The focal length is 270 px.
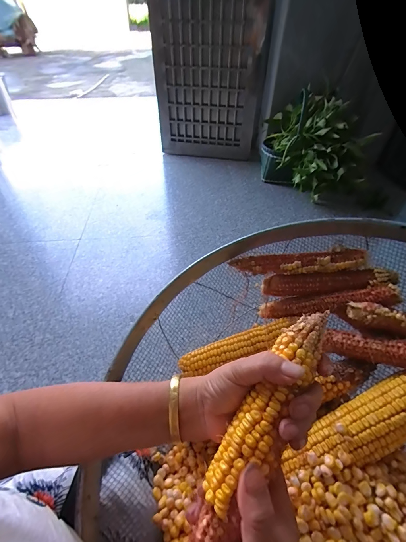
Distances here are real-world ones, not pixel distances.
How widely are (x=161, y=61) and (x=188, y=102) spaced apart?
0.23m

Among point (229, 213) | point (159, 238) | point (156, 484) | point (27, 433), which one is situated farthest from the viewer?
point (229, 213)

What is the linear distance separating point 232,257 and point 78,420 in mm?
275

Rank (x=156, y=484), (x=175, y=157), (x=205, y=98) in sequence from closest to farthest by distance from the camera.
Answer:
(x=156, y=484) < (x=205, y=98) < (x=175, y=157)

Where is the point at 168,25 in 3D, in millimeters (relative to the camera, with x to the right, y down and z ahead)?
(-170, -1203, 1314)

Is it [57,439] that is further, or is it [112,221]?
[112,221]

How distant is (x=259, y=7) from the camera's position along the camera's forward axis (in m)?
1.27

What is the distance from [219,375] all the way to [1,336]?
887 millimetres

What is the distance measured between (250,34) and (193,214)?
0.89 metres

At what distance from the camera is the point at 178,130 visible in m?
1.65

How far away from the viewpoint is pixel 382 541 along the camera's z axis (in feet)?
0.76

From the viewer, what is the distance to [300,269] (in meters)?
0.37

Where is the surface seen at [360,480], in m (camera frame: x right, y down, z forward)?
(0.151, 0.201, 0.257)

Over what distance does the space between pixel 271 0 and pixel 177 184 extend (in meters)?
0.95

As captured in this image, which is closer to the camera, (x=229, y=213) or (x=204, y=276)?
(x=204, y=276)

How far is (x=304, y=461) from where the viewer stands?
0.899 ft

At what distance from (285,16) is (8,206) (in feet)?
5.30

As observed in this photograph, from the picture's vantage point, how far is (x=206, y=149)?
5.598ft

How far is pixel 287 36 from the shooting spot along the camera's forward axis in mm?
1329

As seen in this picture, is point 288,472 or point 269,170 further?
point 269,170

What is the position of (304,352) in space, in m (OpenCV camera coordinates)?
(0.082, 0.066, 0.219)

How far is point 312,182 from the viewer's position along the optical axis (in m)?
1.28

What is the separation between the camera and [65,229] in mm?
1214
